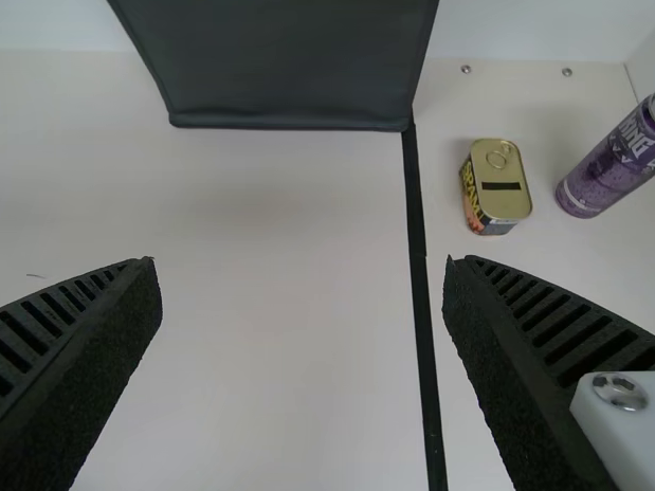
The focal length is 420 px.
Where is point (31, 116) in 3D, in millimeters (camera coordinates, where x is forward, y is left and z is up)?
(515, 369, 160)

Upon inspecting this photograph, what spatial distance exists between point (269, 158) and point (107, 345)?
43.1 cm

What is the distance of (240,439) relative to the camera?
0.386 m

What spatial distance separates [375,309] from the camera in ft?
1.426

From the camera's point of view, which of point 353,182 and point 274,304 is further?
point 353,182

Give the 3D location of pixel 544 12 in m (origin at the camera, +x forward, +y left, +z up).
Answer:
(0.508, -0.271, 0.291)

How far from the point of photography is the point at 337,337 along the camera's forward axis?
0.424m

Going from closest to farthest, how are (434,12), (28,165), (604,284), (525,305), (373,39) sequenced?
1. (525,305)
2. (434,12)
3. (373,39)
4. (604,284)
5. (28,165)

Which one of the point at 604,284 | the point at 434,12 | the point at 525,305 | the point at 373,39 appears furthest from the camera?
the point at 604,284

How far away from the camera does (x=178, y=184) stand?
484 millimetres

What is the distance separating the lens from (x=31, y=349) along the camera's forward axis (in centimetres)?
7.7

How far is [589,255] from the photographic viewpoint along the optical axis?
463mm

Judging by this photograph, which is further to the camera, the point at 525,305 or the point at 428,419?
the point at 428,419

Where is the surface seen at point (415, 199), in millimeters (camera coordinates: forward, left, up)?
(484, -102, 54)

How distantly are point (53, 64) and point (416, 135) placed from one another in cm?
48.6

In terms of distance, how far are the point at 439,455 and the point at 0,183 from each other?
560 millimetres

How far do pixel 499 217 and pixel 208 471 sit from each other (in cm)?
37.4

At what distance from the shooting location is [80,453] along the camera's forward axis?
0.077 metres

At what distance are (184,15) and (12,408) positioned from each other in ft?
1.310

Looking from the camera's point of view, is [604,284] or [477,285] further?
[604,284]

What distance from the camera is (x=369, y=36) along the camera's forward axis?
398 mm

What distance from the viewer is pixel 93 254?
1.477 feet

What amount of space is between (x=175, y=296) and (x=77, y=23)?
377 mm
